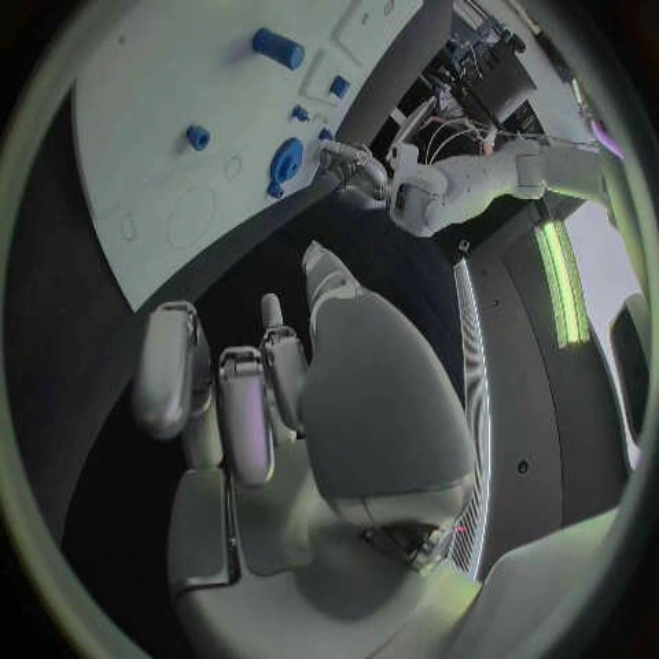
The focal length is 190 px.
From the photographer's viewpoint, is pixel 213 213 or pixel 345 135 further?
pixel 345 135

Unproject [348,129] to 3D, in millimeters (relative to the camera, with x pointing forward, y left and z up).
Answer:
(321, -54, 359)

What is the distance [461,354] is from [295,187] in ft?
5.644

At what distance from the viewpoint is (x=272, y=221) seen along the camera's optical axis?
0.377 metres

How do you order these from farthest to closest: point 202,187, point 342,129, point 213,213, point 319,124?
point 342,129
point 319,124
point 213,213
point 202,187

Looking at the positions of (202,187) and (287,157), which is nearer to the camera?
(202,187)

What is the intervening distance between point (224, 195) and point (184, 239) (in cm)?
6.2

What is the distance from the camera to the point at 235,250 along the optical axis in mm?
310

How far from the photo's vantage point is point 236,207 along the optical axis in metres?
0.217

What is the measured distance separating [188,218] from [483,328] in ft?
6.758

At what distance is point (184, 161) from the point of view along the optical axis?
99mm

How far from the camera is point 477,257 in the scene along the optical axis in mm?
1902

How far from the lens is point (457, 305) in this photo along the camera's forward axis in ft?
5.714

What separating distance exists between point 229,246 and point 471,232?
9.474ft

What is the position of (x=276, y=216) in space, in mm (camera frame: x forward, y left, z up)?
(373, 105, 201)

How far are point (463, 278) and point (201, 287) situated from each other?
2663 millimetres

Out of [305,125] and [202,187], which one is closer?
[202,187]

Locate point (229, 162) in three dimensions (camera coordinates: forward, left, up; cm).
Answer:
(14.8, 9.8, 13.9)

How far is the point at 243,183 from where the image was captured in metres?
0.193

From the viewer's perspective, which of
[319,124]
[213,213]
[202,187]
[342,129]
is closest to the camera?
[202,187]

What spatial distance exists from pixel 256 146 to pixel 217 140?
2.46 inches

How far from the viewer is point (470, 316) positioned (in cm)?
155.7

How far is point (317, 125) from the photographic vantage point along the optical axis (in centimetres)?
22.7
